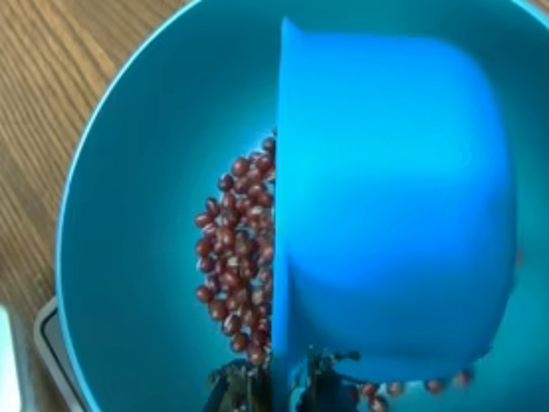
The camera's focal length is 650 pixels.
larger camera distance the point at (92, 36) or the point at (109, 274) - the point at (92, 36)
sensor-to-point at (209, 341) distance - 23.9 cm
the point at (215, 113) distance from lens - 24.0 cm
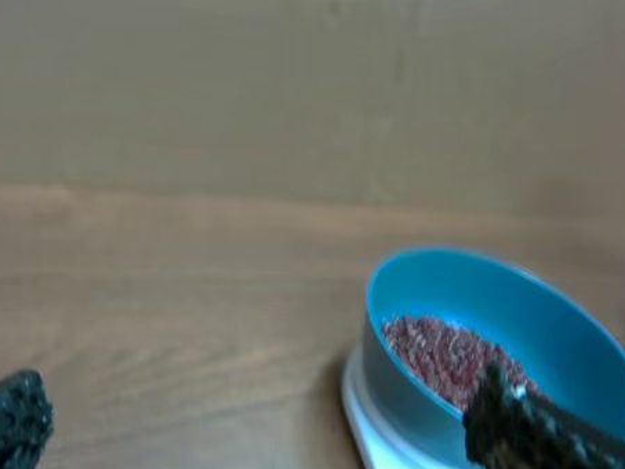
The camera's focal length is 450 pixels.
larger camera distance the point at (450, 357) or the point at (469, 108) - the point at (469, 108)
sensor-to-point at (145, 262) distance - 42.2 cm
the point at (221, 414) distance from lens - 30.8 cm
